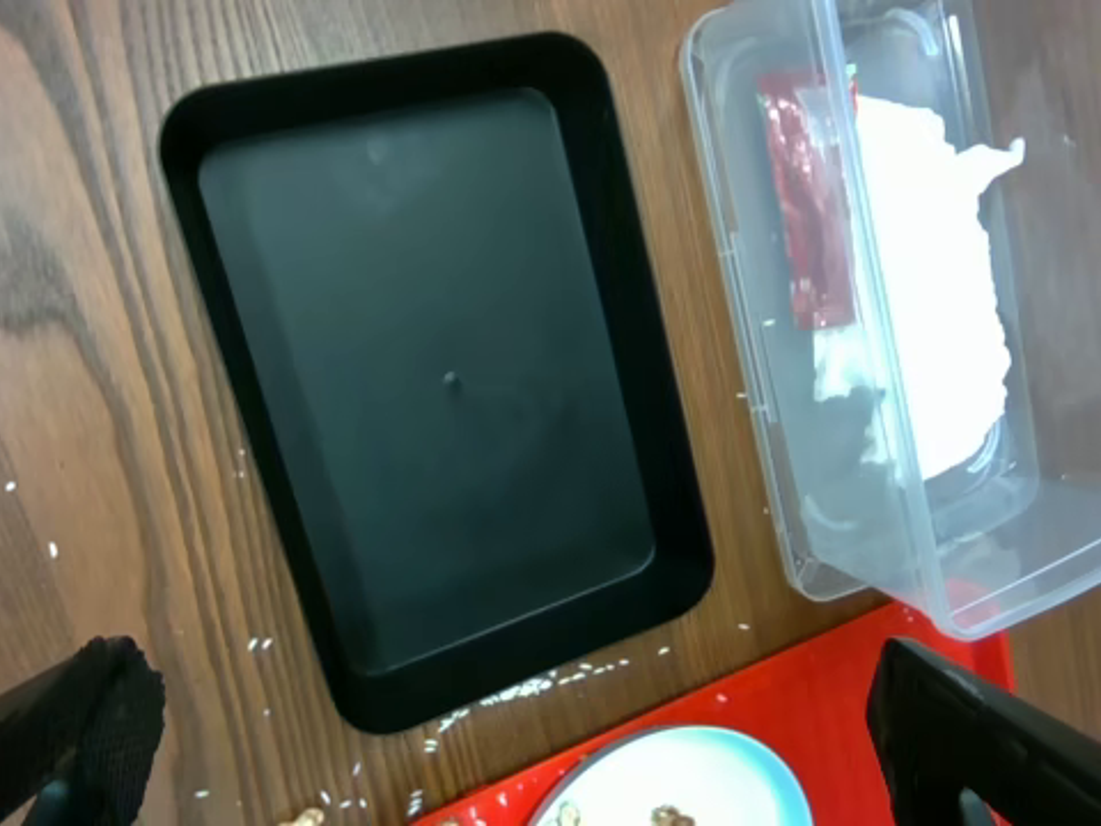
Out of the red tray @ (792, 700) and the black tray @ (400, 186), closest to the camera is the black tray.
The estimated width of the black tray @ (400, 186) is 19.5 cm.
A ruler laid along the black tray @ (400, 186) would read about 28.4 cm.
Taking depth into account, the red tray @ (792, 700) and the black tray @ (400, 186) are 35.3 cm apart.
